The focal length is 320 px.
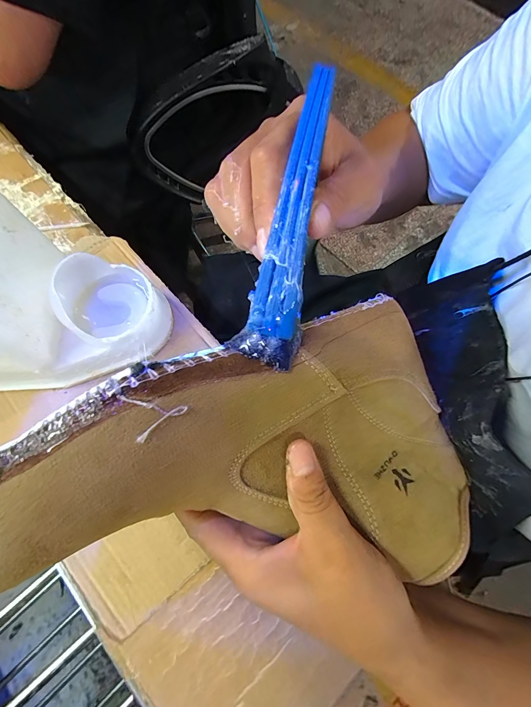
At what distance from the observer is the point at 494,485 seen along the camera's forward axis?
206 millimetres

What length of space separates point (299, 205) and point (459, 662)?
0.235 metres

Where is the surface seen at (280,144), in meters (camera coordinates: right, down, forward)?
(0.007, -0.097, 0.147)

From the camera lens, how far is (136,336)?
308 mm

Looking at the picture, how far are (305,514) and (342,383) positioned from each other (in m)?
0.066

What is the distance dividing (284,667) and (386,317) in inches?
11.93

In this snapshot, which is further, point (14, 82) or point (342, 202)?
point (14, 82)

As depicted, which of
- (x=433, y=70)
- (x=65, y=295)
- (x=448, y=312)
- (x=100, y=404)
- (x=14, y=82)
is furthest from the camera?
(x=433, y=70)

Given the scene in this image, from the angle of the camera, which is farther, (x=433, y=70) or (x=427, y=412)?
(x=433, y=70)

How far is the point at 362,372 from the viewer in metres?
0.171

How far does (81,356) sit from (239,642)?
294 mm

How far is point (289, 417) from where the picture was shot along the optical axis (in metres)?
0.151

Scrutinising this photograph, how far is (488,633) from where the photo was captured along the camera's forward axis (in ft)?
0.603

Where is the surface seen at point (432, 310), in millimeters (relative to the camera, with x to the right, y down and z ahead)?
(143, -37, 271)

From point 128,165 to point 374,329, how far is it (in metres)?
0.618

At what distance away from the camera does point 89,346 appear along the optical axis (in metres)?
0.304

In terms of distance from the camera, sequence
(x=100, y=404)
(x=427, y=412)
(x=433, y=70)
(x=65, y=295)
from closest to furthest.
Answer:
(x=100, y=404), (x=427, y=412), (x=65, y=295), (x=433, y=70)

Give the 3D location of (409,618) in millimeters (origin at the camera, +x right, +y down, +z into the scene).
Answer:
(68, 125, 149)

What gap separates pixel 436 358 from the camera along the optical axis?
0.267 metres

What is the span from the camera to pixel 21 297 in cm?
26.4

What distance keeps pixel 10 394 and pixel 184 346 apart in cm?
18.6

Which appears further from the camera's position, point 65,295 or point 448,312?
point 65,295

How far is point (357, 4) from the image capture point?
180.4cm
